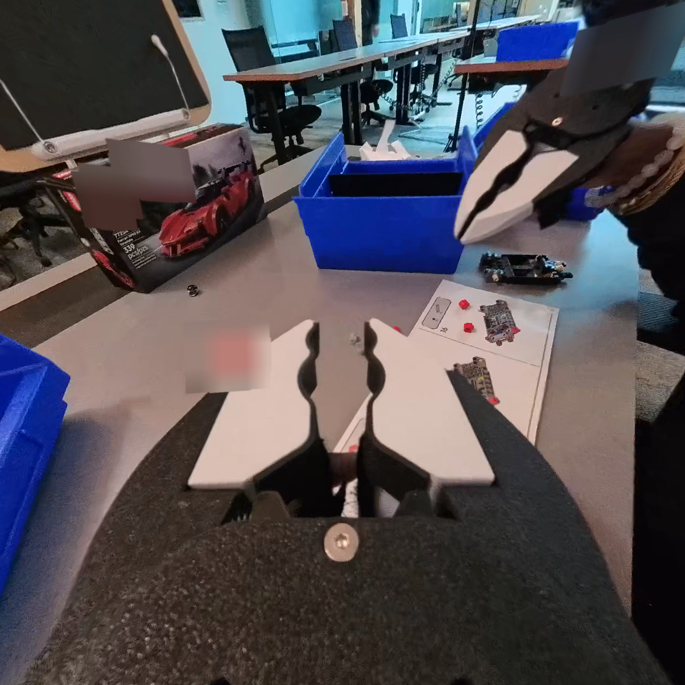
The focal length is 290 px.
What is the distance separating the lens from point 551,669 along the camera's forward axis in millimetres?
37

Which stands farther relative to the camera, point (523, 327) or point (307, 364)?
point (523, 327)

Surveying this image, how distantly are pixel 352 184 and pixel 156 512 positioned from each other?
0.474m

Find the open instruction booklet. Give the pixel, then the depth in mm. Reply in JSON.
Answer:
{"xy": [519, 355], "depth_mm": 274}

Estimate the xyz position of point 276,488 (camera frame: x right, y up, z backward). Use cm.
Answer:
(-1.5, -3.3, -6.6)

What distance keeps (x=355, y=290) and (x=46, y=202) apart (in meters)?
3.982

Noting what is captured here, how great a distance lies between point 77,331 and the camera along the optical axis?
0.355 metres

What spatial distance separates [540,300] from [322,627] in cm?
37.5

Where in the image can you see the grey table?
(259, 315)

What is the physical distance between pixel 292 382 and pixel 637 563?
9.38 inches

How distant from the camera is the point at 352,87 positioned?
2.897 metres

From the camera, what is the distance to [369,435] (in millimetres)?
74

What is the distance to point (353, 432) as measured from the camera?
234mm

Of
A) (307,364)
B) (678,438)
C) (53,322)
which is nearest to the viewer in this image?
(307,364)

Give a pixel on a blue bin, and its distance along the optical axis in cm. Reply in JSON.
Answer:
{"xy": [381, 229], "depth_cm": 34.1}

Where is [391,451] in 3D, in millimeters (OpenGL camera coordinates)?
(12, -26, -69)

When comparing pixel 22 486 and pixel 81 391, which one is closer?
pixel 22 486

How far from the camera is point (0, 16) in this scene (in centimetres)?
30.8

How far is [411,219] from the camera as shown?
32.3cm

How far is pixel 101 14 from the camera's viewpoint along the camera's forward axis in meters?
0.365
